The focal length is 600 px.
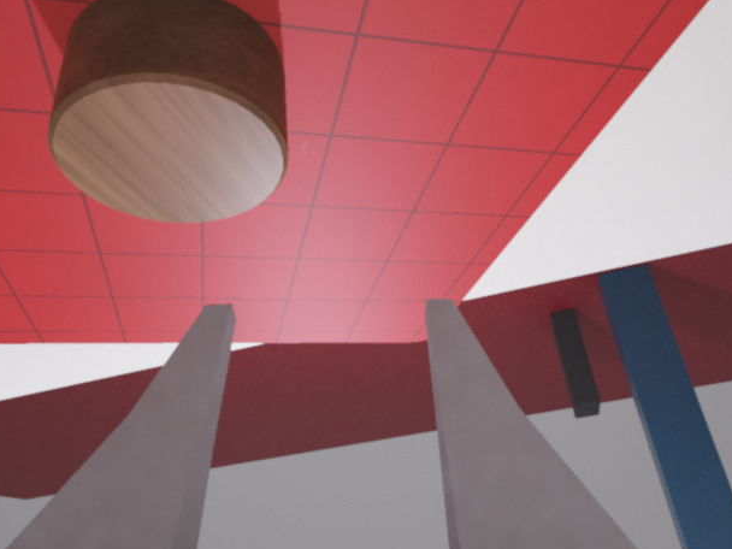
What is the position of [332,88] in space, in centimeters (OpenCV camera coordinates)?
(-0.9, -5.1, 16.4)

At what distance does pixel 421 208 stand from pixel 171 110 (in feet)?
0.378

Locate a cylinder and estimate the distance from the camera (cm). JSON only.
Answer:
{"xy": [170, 106], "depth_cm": 12.4}

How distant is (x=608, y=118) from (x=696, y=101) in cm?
2.7

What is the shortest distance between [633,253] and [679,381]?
2.180m

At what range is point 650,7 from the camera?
15.0 cm

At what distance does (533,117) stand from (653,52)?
3.6cm

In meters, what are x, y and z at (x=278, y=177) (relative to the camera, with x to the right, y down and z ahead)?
(-0.022, -0.024, 0.148)

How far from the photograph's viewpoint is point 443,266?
0.264 m

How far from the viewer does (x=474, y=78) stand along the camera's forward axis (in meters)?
0.166

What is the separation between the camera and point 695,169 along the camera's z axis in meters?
0.216

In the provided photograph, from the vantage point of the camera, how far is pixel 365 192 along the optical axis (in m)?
0.208

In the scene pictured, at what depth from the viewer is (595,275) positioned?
7.972 ft

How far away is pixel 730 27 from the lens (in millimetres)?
159

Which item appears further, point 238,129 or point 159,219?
point 159,219

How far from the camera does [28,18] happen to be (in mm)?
135
